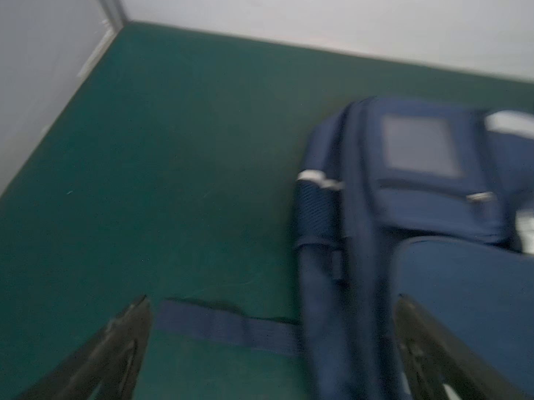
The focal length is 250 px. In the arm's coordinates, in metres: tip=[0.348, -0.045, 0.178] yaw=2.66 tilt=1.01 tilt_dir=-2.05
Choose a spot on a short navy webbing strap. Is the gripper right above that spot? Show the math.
Short navy webbing strap: at (187, 319)
Spot straight below the gripper: (270, 325)
Offset right in the picture ≈ -0.084 m
Offset up in the picture ≈ 0.006 m
Picture right, in the arm's axes = (cos(yaw), sin(yaw)) = (cos(2.66), sin(2.66)) = (-0.886, 0.463)
Picture up, in the arm's axes = (-sin(yaw), cos(yaw)) = (-0.463, -0.886)
Move = offset right × picture right + offset up × picture up = -0.084 × (-0.886, 0.463) + 0.006 × (-0.463, -0.886) = (0.072, -0.044) m
Target = tip + move = (0.348, -0.045) + (0.072, -0.044) = (0.420, -0.089) m
Distance to move = √(0.072² + (-0.044)²) = 0.084 m
Lined up (within 0.02 m)? 0.084 ≥ 0.02, so no
